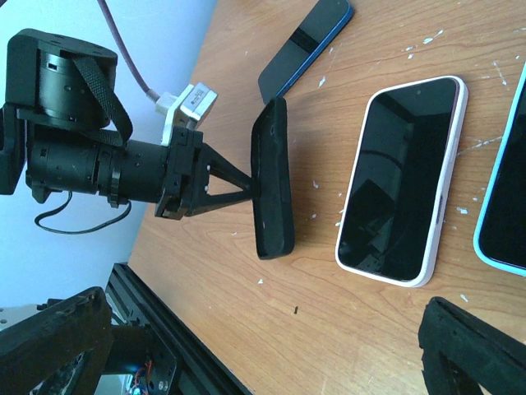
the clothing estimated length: not in frame
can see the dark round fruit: no
white-rimmed phone pixel: [403, 178]
case pixel: [271, 178]
